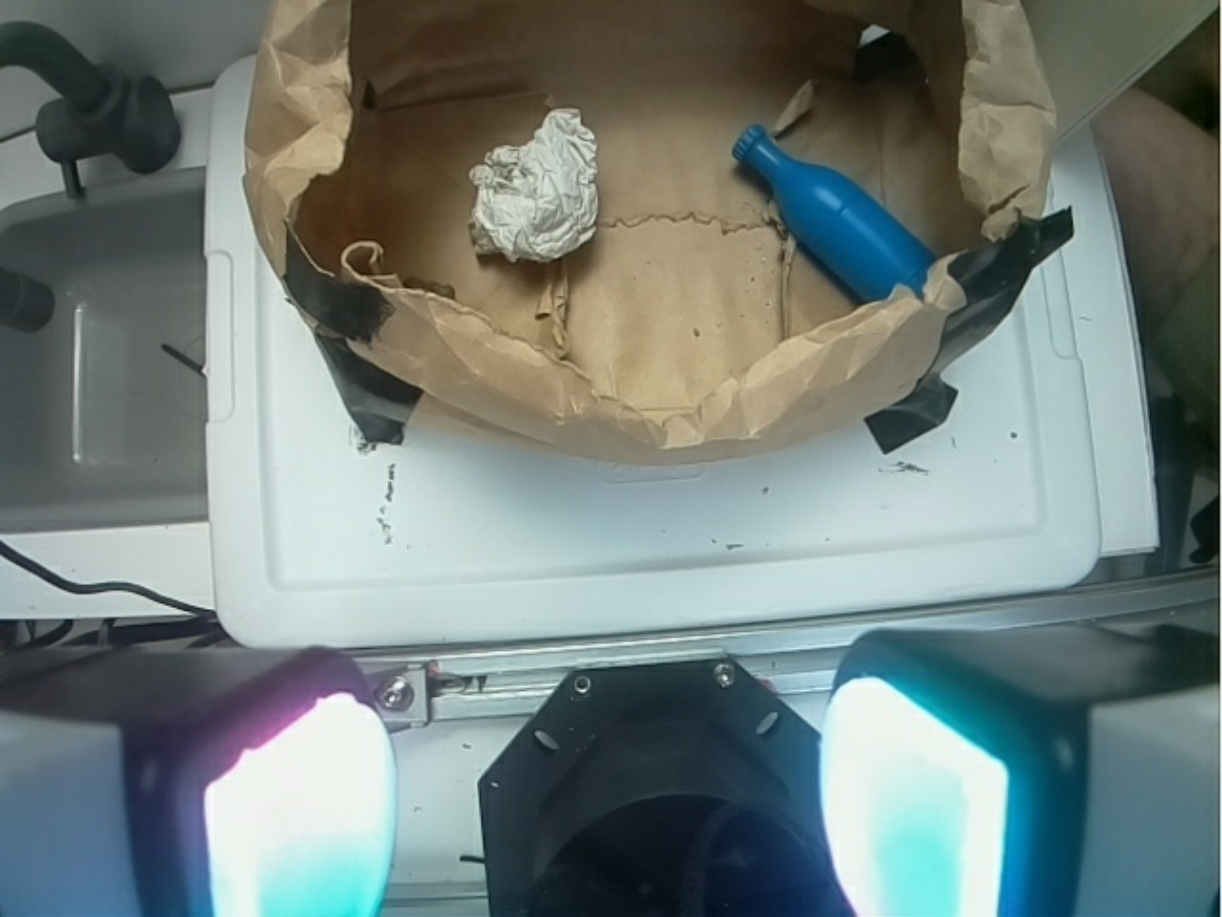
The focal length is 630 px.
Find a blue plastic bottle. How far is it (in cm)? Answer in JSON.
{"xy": [833, 218], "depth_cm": 26.1}
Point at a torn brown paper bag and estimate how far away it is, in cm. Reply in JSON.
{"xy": [684, 339], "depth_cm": 28.5}
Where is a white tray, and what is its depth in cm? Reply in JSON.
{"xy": [461, 533], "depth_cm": 27.8}
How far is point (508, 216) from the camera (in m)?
0.245
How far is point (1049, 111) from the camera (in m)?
0.186
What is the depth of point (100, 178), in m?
0.309
